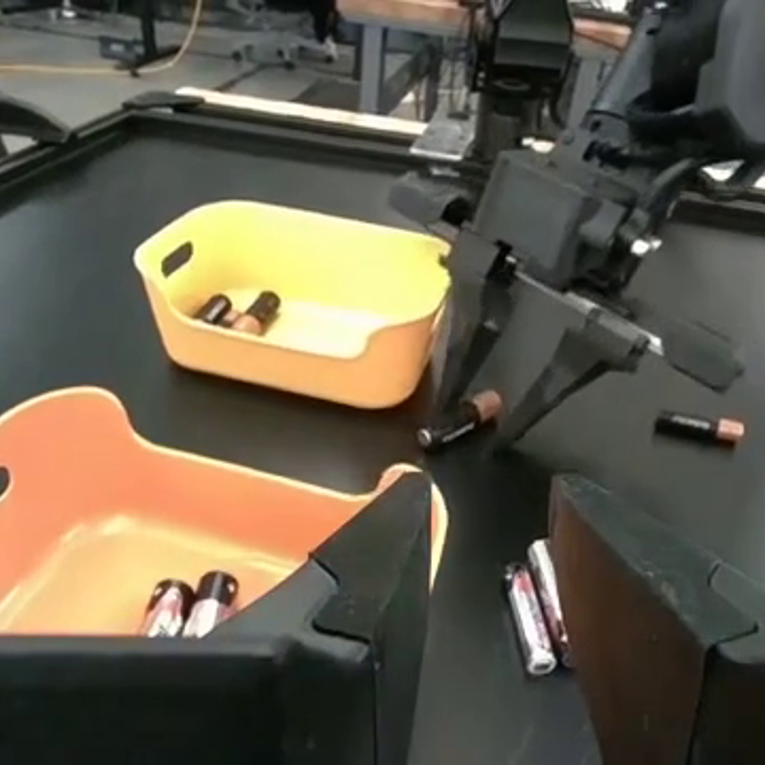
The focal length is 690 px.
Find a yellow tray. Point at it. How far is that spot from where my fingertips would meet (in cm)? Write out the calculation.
Where the fingertips would meet: pixel (493, 511), depth ~ 11.0 cm
Yellow tray: pixel (309, 313), depth ~ 43.3 cm
Forward = object depth - fingertip depth = 43.3 - 11.0 = 32.3 cm
Right of the fingertips ~ -8.6 cm
Down from the fingertips ~ -6.8 cm
Distance = sqrt(forward**2 + right**2 + down**2) = sqrt(32.3**2 + (-8.6)**2 + (-6.8)**2) = 34.1 cm
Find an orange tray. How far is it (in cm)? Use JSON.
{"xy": [62, 521], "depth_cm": 26.8}
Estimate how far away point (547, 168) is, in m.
0.281
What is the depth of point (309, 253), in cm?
42.2
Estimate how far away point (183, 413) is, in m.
0.361
